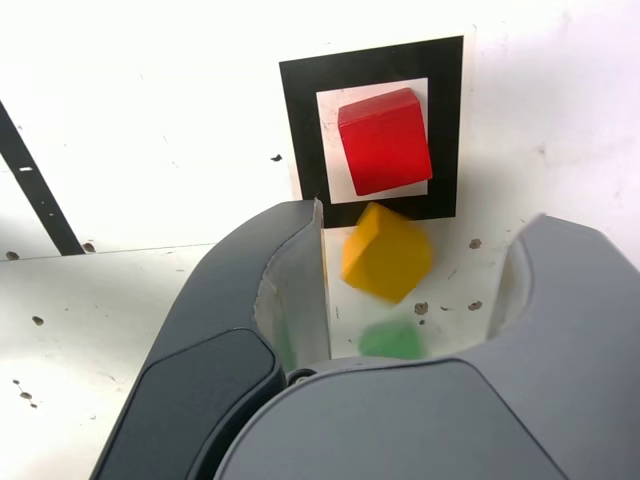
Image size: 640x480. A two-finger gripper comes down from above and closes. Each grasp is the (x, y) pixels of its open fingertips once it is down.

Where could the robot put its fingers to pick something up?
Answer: [[328, 149], [438, 119]]

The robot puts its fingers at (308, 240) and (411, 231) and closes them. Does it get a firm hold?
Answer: No

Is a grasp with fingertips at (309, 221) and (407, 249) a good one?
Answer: No

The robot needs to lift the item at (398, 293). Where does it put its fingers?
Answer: [[336, 272], [385, 193]]

